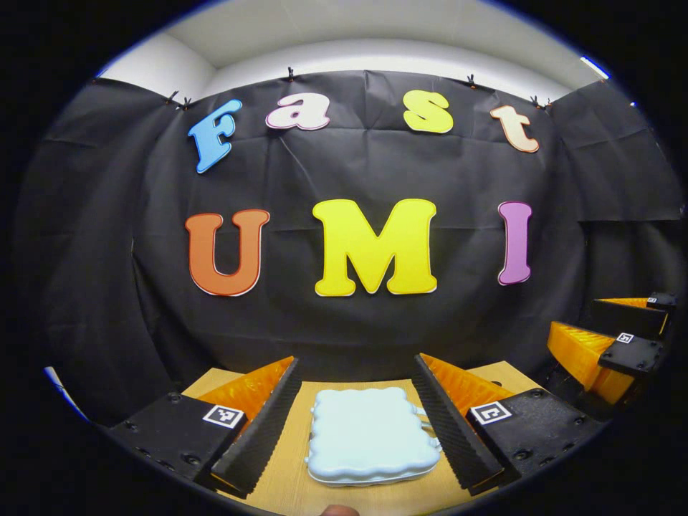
<question>What's the spatial distance between the spot at pixel (524,328) and the spot at pixel (531,252)?
A: 0.324 meters
B: 0.149 meters</question>
<answer>A: 0.324 meters</answer>
<question>Now find how far the spot at pixel (304,388) is from the spot at pixel (423,239).
A: 1.685 meters
B: 0.388 meters
C: 1.033 meters
D: 0.633 meters</question>
<answer>D: 0.633 meters</answer>
<question>depth of the spot at pixel (519,265)
A: 1.526 meters
B: 0.957 meters
C: 0.600 meters</question>
<answer>C: 0.600 meters</answer>
<question>Give the depth of the spot at pixel (524,328) relative to the camera.
A: 1.005 meters
B: 2.635 meters
C: 1.627 meters
D: 0.620 meters</question>
<answer>D: 0.620 meters</answer>
